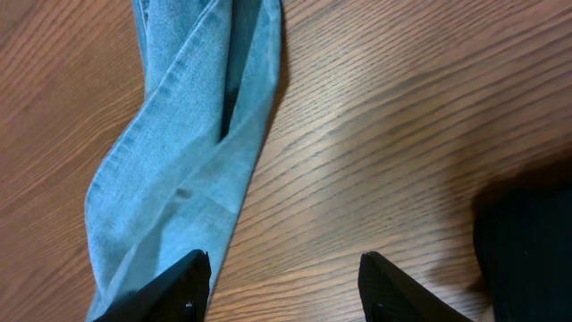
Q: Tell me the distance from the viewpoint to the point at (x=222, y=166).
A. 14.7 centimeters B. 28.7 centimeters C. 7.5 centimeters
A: B
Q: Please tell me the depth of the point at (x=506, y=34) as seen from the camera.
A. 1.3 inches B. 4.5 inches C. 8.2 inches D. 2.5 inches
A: C
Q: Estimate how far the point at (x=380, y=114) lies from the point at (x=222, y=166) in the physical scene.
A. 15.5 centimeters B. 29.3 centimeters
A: A
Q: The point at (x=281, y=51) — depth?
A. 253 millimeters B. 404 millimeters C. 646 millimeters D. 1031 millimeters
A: A
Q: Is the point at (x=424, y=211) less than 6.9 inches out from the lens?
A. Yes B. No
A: B
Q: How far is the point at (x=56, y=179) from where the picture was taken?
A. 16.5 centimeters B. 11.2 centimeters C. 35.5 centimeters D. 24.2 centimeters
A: C
